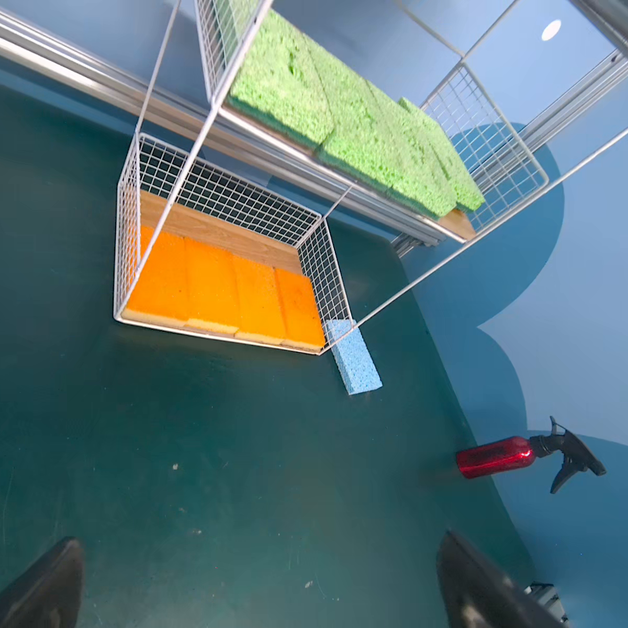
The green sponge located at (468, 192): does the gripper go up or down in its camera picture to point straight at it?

Judging by the wrist camera, the tool tip reaches alignment with the green sponge located at (468, 192) by moving up.

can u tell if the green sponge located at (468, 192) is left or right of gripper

To grasp the green sponge located at (468, 192), the jaws have to slide right.

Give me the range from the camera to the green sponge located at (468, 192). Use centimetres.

The camera sees the green sponge located at (468, 192) at a depth of 33.5 cm.

